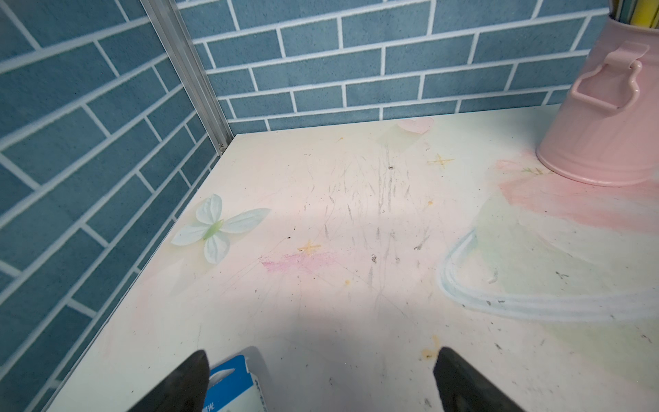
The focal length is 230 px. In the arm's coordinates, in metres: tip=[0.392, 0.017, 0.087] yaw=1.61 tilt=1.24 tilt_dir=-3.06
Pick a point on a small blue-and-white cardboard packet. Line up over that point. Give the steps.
Small blue-and-white cardboard packet: pixel (232, 385)
Spot straight below the gripper: (338, 394)
Error right in the image ≈ -0.070 m
Error up in the image ≈ 0.004 m
Image right, in the arm's axes = (cos(yaw), sin(yaw)) = (cos(1.61), sin(1.61)) = (-0.039, 0.999)
Image up, in the arm's axes = (-sin(yaw), cos(yaw)) = (-0.999, -0.039)
Move = error right * image right + error up * image up = -0.070 * (-0.039, 0.999) + 0.004 * (-0.999, -0.039) = (-0.001, -0.070) m
Target = tip + move = (0.392, 0.017) + (-0.001, -0.070) = (0.391, -0.053) m
Distance to move = sqrt((-0.001)^2 + (-0.070)^2) = 0.070 m
Lined up to begin with (within 0.02 m)? 0.070 >= 0.02, so no
